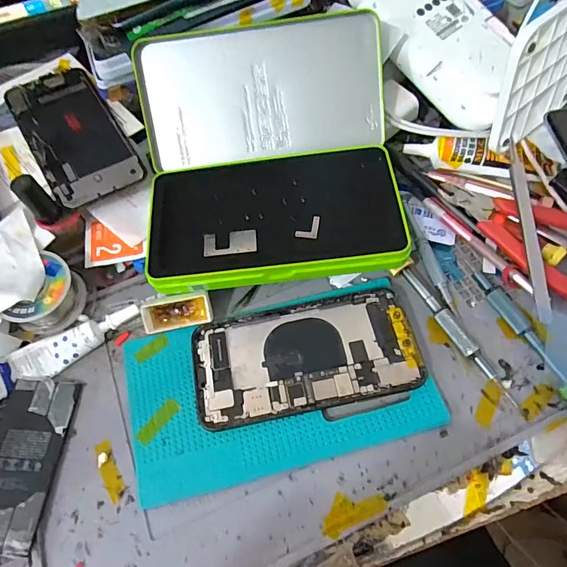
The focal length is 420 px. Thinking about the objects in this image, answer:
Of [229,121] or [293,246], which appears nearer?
[293,246]

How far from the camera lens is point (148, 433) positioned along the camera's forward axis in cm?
26.9

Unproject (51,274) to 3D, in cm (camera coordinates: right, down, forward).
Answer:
(-16.7, -0.6, 29.9)

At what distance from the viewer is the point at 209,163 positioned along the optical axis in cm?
35.0

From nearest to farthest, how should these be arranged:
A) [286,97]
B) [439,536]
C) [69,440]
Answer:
[439,536] → [69,440] → [286,97]

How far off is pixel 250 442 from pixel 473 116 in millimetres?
305

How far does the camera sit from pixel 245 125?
13.52 inches

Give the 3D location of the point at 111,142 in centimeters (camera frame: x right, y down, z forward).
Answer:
(-14.4, -11.8, 34.9)

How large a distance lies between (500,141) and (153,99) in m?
0.276

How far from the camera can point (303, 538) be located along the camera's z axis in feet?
0.788

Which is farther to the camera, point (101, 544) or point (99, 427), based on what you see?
point (99, 427)

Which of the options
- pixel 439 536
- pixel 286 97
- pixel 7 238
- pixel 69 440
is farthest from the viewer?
pixel 286 97

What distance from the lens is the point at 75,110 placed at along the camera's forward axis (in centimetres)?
36.1

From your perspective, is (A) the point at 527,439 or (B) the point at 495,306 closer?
(A) the point at 527,439

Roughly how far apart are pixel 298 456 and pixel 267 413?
3.2 cm

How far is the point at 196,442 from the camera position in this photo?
0.265 metres

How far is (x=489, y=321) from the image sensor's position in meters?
0.295

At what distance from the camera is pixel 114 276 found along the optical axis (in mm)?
337

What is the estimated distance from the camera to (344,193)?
32.0cm

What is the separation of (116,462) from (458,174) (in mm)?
339

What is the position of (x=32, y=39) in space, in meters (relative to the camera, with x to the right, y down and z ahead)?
(-0.236, -0.229, 0.392)

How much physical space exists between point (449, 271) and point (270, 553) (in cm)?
22.6

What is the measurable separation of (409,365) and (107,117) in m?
0.320
